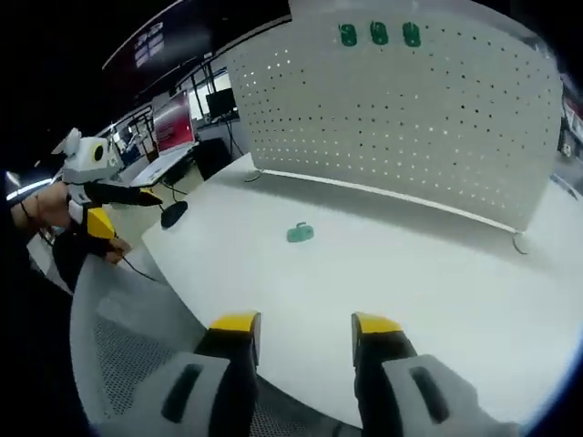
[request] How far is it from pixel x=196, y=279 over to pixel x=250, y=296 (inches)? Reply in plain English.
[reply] The distance from pixel x=196, y=279 to pixel x=250, y=296 is 4.6 in.
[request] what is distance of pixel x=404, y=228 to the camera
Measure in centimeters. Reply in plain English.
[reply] From where the picture was taken, pixel x=404, y=228 is about 29.5 cm away.
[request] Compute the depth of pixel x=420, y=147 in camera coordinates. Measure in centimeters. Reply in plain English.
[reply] In camera coordinates, pixel x=420, y=147 has a depth of 26.7 cm.
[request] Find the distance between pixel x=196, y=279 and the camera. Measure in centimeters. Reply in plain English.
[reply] From where the picture was taken, pixel x=196, y=279 is about 28.8 cm away.
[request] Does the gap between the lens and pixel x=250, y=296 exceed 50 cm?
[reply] no
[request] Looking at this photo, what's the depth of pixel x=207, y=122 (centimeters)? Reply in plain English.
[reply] In camera coordinates, pixel x=207, y=122 has a depth of 248.7 cm.
